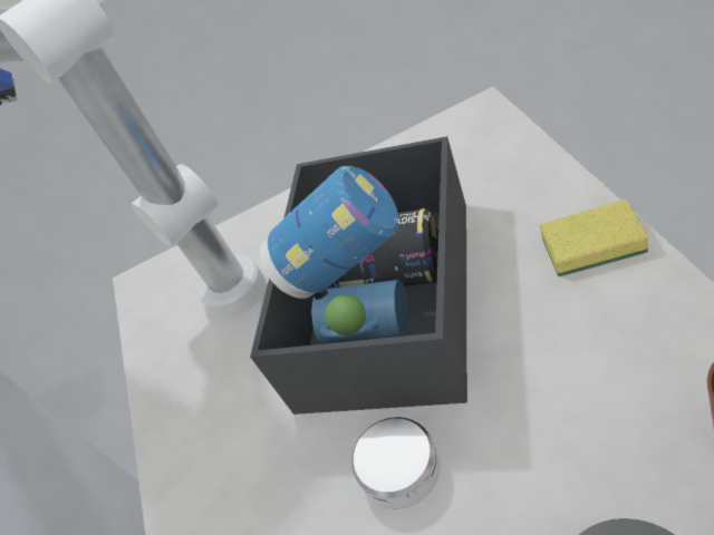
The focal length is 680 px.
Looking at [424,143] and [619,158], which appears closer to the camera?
[424,143]

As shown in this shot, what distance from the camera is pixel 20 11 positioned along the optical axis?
597mm

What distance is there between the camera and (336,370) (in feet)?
2.273

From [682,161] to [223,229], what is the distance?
1.594m

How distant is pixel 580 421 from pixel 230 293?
0.461 m

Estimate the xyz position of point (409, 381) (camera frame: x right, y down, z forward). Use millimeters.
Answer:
(54, 117, 695)

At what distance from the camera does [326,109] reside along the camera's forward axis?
285.8cm

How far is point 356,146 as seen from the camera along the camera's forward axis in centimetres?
262.3

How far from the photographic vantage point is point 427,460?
25.52 inches

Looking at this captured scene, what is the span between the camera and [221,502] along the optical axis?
72.9cm

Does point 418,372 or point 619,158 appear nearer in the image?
point 418,372

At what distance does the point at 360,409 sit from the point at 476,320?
0.552 feet

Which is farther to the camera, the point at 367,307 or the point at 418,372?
the point at 367,307

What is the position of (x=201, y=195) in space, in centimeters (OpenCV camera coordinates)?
(-18.3, -8.5, 79.5)

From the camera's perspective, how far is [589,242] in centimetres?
77.0

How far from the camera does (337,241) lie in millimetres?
680

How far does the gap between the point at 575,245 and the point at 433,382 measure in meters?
0.238

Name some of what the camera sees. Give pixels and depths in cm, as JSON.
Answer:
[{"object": "ball", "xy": [345, 314], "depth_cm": 69.0}, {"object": "can", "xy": [396, 463], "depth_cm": 65.7}, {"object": "jar", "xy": [329, 232], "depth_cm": 67.8}, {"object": "mug", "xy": [379, 312], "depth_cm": 74.8}]
